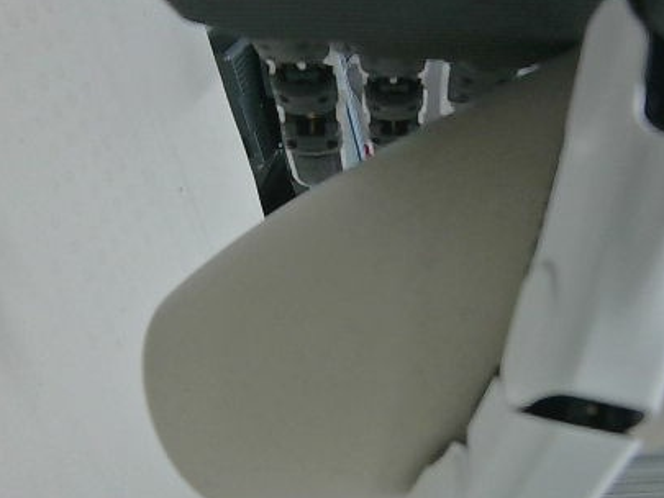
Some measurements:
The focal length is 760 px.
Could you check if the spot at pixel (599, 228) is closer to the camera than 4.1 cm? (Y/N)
N

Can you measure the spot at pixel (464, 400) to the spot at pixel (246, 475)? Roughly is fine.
About 4 cm

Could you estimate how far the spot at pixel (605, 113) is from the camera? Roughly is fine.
About 8 cm

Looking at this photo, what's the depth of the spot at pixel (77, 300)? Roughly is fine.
About 41 cm

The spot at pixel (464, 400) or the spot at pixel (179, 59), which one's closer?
The spot at pixel (464, 400)

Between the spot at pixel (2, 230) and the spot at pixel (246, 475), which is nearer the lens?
The spot at pixel (246, 475)

